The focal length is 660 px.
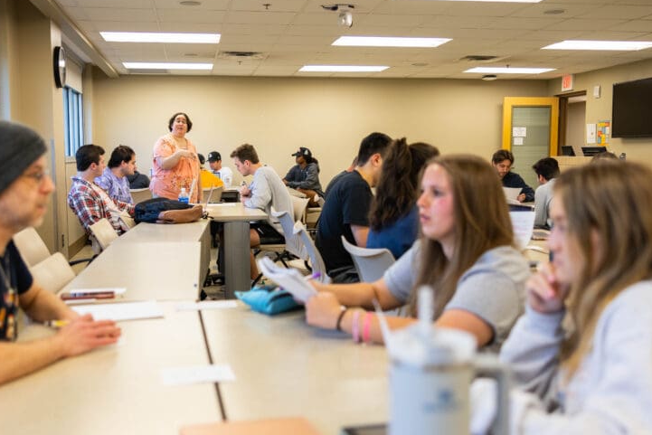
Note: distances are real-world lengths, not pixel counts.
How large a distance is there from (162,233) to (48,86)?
3.26 meters

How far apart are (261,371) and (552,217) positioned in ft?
2.43

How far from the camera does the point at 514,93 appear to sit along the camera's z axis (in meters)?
13.0

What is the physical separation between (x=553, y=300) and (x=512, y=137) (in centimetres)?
1172

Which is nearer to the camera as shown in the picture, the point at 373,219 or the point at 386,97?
the point at 373,219

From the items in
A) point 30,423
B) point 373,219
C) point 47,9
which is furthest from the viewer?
point 47,9

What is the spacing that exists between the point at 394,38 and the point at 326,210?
16.3 feet

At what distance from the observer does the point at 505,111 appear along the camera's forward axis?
12.3m

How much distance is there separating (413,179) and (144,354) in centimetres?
195

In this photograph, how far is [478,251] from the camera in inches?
72.8

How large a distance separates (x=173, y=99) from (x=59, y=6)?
216 inches

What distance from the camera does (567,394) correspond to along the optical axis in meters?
1.25

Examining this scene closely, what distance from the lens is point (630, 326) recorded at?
1084 mm

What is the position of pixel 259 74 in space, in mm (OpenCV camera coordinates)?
(-1200, -2550, 11724)

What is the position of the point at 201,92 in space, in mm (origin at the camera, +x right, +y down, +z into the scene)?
(-2275, -2272, 11880)

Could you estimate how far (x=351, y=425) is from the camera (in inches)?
49.0

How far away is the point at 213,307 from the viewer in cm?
223

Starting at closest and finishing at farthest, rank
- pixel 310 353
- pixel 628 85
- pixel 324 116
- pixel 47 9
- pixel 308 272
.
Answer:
1. pixel 310 353
2. pixel 308 272
3. pixel 47 9
4. pixel 628 85
5. pixel 324 116

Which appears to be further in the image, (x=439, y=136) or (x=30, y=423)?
(x=439, y=136)

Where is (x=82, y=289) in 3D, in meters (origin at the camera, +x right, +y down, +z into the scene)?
(-0.93, 0.28, 2.46)

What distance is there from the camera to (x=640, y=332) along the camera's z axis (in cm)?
107

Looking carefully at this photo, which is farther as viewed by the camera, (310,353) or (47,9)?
(47,9)

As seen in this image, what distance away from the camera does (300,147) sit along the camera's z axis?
11906 millimetres
